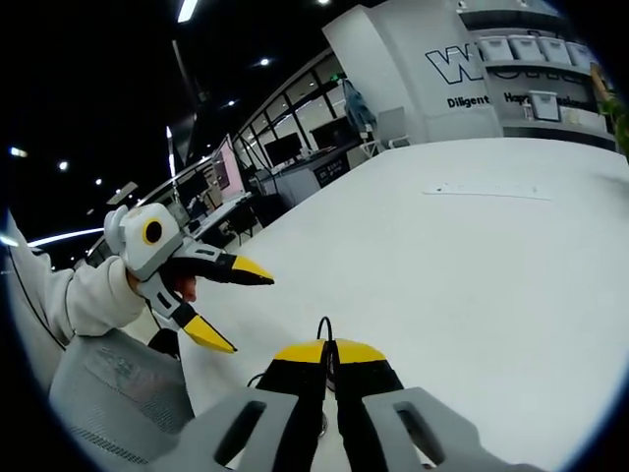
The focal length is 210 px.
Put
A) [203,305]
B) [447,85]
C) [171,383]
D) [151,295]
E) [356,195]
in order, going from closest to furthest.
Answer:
[151,295] → [171,383] → [203,305] → [356,195] → [447,85]

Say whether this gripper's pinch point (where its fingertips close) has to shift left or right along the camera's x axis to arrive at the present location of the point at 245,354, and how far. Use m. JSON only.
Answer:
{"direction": "left", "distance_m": 0.107}

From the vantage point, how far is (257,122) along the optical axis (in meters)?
4.45

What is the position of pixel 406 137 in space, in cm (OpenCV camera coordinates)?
(86.9, -109.7, 185.0)

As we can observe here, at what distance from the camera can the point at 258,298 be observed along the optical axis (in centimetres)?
33.5

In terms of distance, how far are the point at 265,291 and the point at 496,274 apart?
344 mm

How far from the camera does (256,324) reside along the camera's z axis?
280 millimetres

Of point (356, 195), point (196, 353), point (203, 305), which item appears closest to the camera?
point (196, 353)

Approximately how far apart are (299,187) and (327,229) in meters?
2.01

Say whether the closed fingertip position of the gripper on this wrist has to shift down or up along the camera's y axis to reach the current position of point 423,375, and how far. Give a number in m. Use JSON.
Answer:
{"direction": "down", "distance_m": 0.049}

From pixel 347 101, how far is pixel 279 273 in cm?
235.5

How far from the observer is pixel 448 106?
1.64 meters

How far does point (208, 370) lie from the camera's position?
22.4 cm

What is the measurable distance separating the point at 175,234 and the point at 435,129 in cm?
114.1

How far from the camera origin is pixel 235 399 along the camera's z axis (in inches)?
1.86

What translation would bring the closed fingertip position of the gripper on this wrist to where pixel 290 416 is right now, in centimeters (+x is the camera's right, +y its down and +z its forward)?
(-1.3, -1.2, -8.2)

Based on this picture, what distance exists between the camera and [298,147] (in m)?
2.59

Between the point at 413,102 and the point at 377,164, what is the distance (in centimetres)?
167.6

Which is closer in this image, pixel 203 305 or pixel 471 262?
pixel 471 262

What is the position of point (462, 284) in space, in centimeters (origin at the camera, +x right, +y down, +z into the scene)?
(15.4, 4.7, 18.9)

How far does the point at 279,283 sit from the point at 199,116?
0.55 m

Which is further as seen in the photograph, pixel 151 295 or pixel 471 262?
pixel 471 262

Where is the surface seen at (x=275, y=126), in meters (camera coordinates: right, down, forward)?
(-1.105, -2.713, 4.246)

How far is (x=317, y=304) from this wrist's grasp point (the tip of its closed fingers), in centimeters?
14.5

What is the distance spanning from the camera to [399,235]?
12.71 inches

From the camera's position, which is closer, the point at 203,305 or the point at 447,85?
the point at 203,305

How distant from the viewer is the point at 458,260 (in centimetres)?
22.0
